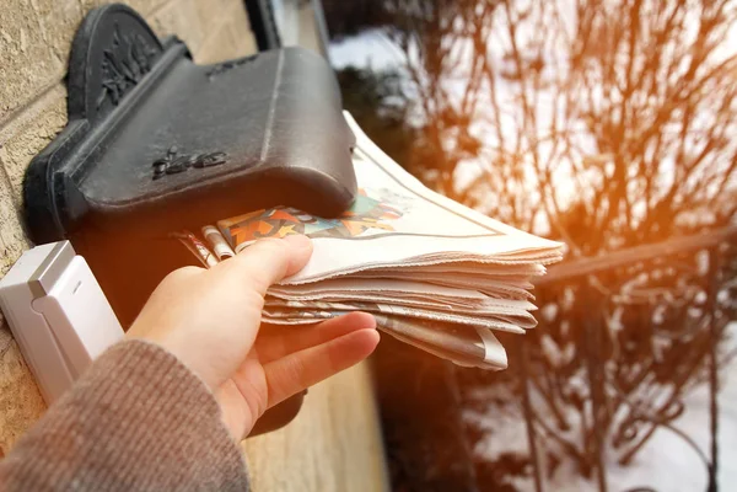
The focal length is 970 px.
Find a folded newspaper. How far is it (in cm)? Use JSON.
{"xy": [399, 265], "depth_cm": 68.2}
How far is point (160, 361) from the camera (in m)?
0.593
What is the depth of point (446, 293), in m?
0.699
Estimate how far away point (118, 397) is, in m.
0.579
